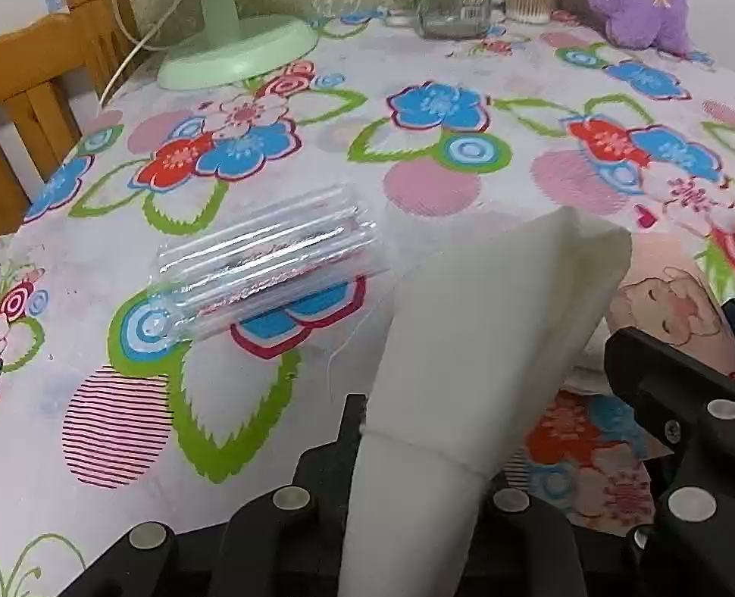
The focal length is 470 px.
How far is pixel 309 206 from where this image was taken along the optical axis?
0.215 m

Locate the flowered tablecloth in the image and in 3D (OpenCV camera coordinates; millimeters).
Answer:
(466, 117), at (67, -125, 298)

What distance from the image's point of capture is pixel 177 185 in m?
0.277

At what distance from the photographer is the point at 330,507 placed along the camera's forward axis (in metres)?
0.080

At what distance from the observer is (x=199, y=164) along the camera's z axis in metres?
0.292

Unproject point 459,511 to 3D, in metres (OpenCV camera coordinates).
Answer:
(0.013, 0.032, 0.064)

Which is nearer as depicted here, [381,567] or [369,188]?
[381,567]

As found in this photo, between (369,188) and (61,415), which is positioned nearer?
(61,415)

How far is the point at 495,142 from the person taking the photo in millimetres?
274

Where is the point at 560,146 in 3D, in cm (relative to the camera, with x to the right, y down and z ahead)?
(12.2, -9.7, 26.8)

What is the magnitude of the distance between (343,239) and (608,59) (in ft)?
1.201

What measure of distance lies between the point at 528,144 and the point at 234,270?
0.195 m

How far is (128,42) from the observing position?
1.511 ft

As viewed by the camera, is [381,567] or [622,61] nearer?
[381,567]

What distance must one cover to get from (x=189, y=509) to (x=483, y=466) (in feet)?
0.411

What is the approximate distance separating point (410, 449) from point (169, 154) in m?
0.310

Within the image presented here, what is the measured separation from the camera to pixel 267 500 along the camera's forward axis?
7.8cm

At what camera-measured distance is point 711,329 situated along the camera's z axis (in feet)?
0.354
